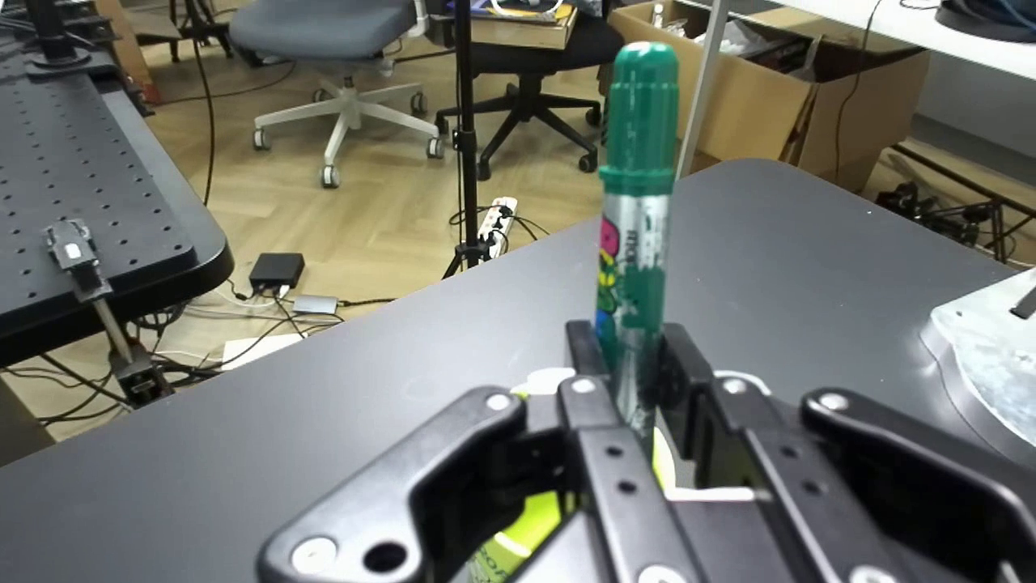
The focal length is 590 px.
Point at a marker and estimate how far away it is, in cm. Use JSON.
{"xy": [645, 94], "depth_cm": 13.9}
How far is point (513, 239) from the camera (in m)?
1.795
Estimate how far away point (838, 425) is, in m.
0.115
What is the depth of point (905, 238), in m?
0.538
